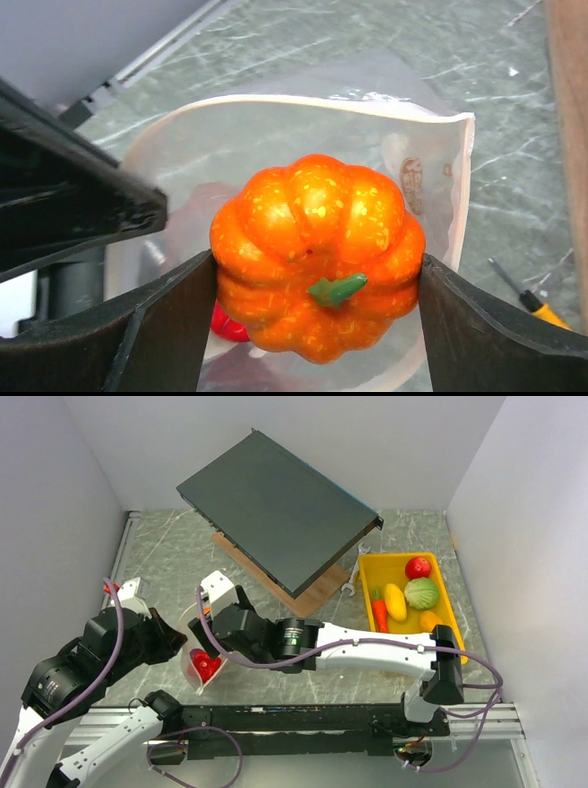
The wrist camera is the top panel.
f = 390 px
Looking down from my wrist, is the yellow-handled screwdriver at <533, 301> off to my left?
no

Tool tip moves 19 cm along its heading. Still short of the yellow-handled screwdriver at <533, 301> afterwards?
no

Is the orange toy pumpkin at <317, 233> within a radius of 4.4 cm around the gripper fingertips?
yes

